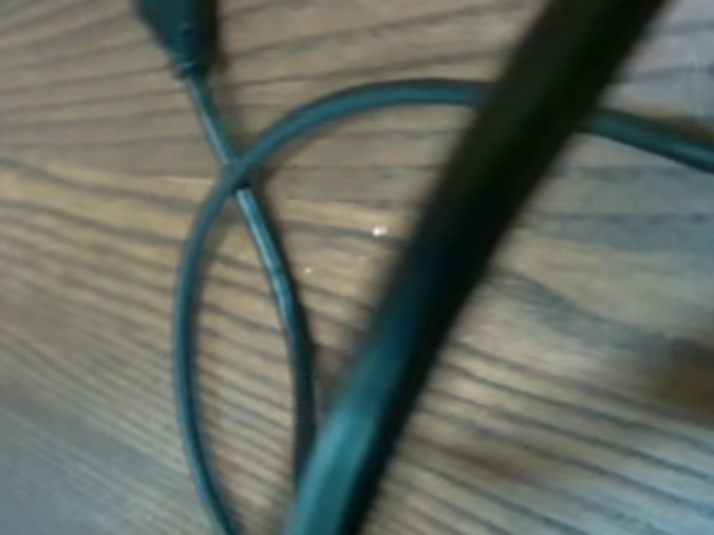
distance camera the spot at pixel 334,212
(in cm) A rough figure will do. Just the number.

15

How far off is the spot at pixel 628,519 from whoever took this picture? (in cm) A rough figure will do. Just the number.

12

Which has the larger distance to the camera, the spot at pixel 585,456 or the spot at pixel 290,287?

spot at pixel 290,287

